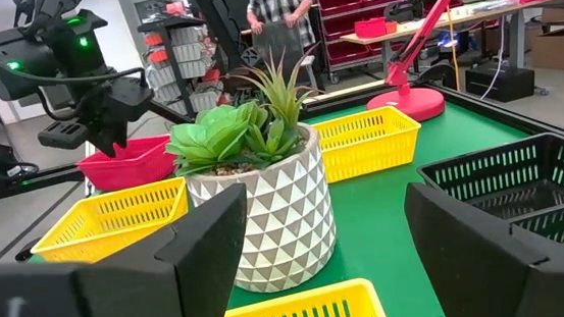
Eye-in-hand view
Operator: What's the along-axis gap between the gripper tips and the black basket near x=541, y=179?
Robot: 23.2 centimetres
Operator: Please tell me the depth of the potted succulent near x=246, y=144 as seen from the camera.
Robot: 28.9 centimetres
Operator: Which way is the black basket from the fingertips, left or right, and how far?
Robot: right by 26.8 centimetres
Operator: How much do the fingers need to go left or right to get in line with the potted succulent?
Robot: left by 5.3 centimetres
